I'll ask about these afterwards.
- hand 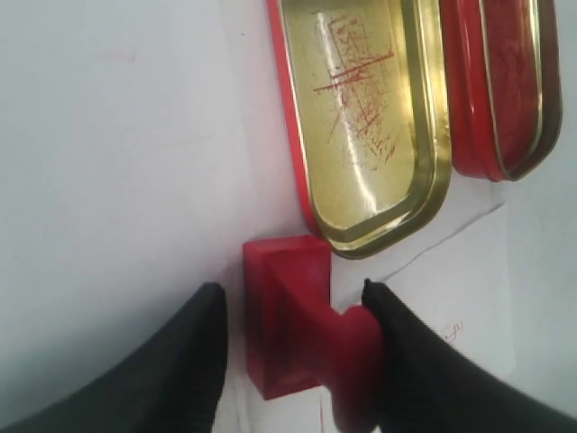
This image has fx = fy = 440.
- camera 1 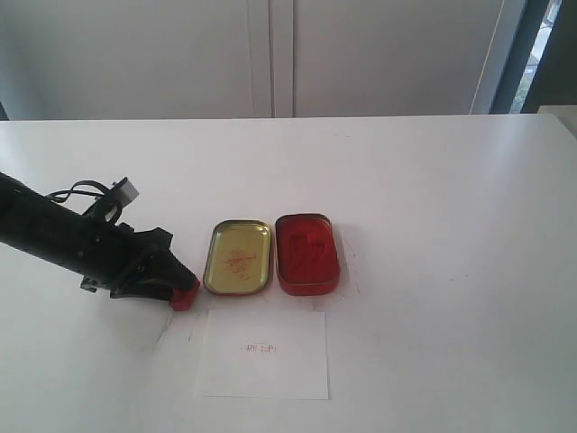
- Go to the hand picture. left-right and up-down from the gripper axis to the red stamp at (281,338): Left: 3mm, then down: 5mm
